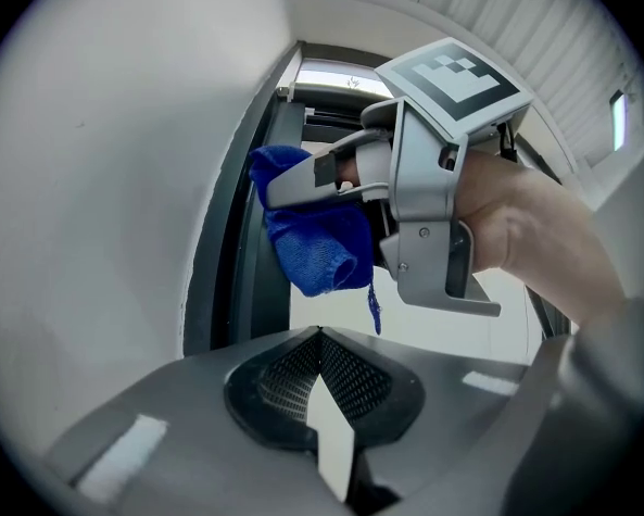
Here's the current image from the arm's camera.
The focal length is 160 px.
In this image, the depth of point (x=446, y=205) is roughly 77 mm.
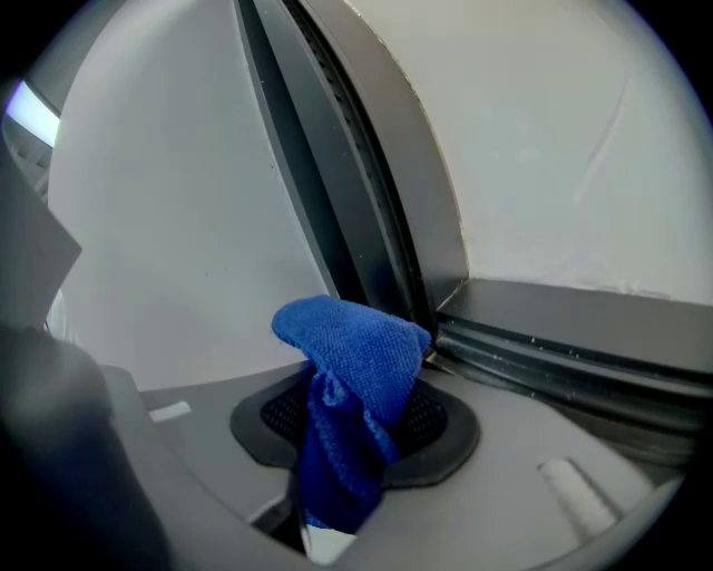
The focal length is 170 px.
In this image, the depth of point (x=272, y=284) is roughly 145 mm.
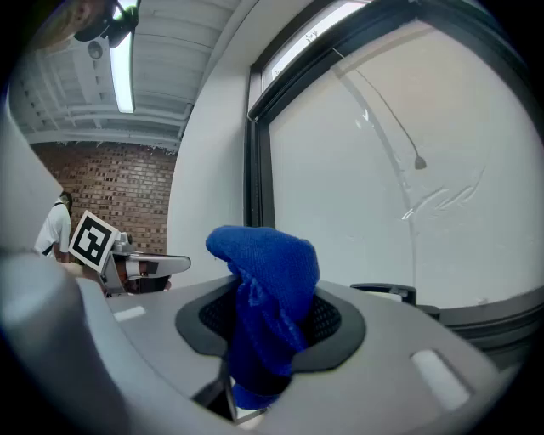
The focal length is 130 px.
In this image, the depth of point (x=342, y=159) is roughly 291 mm.
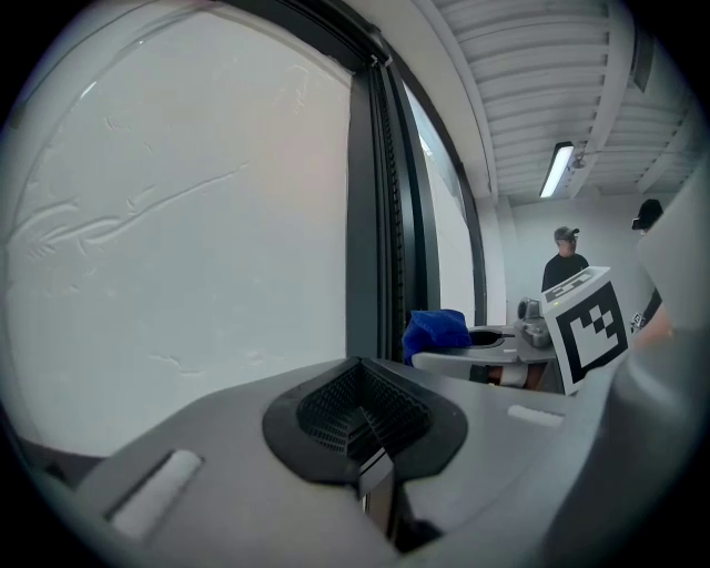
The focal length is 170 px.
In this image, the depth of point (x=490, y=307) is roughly 1934 mm.
